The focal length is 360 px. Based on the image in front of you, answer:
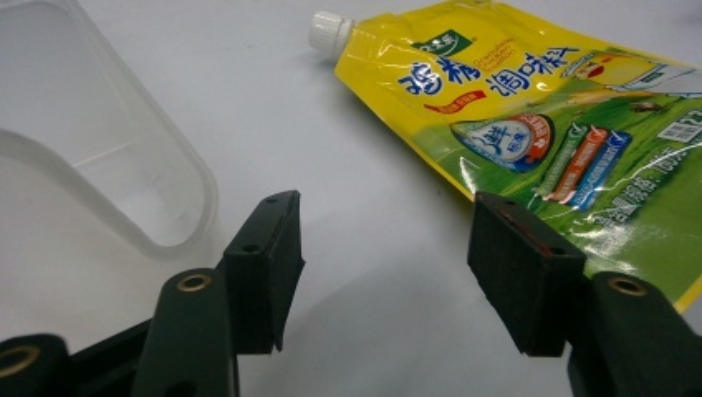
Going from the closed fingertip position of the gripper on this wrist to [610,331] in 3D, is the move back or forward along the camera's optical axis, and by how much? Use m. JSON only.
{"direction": "back", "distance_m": 0.058}

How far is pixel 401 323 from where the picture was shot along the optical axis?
0.364 ft

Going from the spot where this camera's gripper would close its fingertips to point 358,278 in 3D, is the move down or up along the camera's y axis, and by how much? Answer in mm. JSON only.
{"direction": "down", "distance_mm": 21}

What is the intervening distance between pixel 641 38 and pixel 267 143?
9.08 inches

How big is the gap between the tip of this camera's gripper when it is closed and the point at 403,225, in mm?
24

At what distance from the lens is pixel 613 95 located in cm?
14.4

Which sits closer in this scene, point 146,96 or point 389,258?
point 389,258

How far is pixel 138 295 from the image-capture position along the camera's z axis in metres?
0.129

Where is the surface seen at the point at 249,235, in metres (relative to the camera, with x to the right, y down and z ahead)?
(-0.021, 0.008, 0.074)

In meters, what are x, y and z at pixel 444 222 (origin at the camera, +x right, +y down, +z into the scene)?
(0.036, 0.009, 0.135)

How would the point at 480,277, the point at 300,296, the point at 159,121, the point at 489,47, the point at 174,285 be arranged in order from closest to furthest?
the point at 174,285 < the point at 480,277 < the point at 300,296 < the point at 159,121 < the point at 489,47

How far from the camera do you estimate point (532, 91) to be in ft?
0.573

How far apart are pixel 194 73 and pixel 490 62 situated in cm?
16.4

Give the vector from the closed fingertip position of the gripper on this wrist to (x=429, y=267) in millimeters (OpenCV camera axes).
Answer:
(17, 17, 11)

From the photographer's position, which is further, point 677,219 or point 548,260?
point 677,219

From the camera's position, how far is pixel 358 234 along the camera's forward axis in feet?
0.434

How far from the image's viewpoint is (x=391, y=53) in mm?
185

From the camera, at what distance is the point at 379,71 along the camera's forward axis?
177 millimetres

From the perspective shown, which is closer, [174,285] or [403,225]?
[174,285]

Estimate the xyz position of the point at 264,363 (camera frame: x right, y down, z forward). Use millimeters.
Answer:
(-25, 48, 105)

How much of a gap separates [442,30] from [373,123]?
0.087 m

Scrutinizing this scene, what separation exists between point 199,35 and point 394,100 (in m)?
0.151

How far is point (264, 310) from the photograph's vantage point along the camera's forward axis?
6.9cm

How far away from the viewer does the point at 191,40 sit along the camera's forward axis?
0.225 meters

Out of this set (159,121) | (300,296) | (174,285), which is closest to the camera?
(174,285)

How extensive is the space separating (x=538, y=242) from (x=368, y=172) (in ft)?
0.288

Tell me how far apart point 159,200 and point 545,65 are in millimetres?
197
